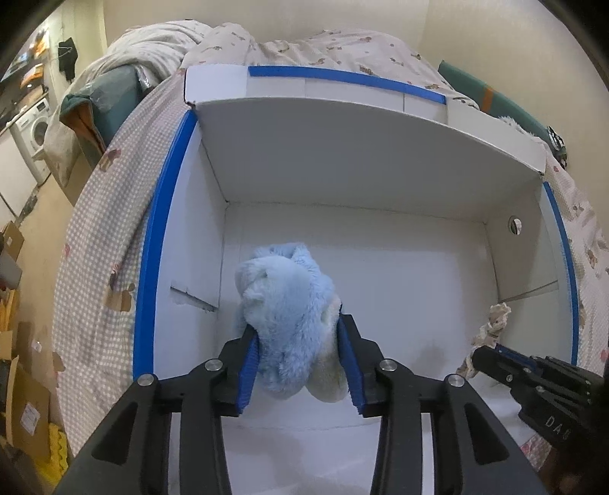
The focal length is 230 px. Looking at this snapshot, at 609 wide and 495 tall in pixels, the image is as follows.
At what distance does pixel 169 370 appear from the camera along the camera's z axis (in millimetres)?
97

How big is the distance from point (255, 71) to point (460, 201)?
1.125 feet

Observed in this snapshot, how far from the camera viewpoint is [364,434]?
165 mm

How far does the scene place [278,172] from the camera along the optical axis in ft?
0.615

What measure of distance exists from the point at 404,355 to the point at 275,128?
0.222 metres

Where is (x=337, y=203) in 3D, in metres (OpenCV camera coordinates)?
(0.037, -0.057, 0.233)

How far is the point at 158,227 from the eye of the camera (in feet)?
0.313

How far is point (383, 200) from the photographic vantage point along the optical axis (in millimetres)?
225

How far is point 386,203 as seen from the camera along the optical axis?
0.752 ft

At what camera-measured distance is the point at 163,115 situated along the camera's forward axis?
0.983 feet

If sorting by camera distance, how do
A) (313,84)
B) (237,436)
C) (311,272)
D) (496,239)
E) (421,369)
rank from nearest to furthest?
(311,272)
(237,436)
(421,369)
(496,239)
(313,84)

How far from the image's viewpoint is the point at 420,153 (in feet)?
0.511

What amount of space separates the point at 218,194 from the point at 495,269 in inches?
13.35

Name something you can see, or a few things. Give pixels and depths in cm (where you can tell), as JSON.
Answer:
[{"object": "white box", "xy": [381, 168], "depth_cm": 17.8}, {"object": "checked animal-print cover", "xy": [99, 244]}, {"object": "washing machine", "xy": [34, 133]}, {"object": "fluffy light-blue plush toy", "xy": [286, 305], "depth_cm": 9.8}]

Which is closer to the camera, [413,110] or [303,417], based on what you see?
[303,417]

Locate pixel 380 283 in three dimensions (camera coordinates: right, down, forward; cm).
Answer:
(7.6, 2.3, 21.7)

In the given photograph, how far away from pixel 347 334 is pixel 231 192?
0.177 m

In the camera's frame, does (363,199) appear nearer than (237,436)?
No
